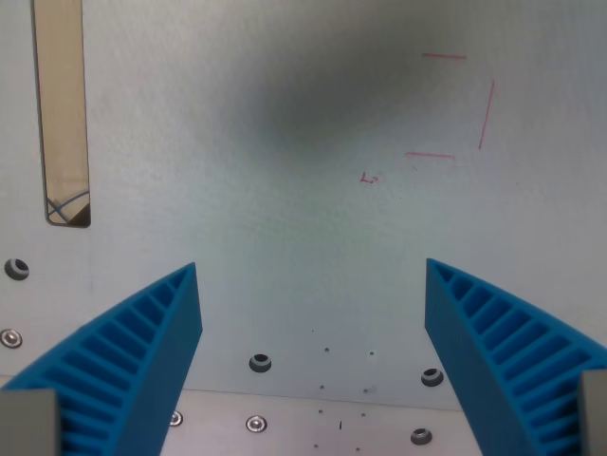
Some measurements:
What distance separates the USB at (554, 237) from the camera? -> USB not found
Point to the pale table. -> (285, 218)
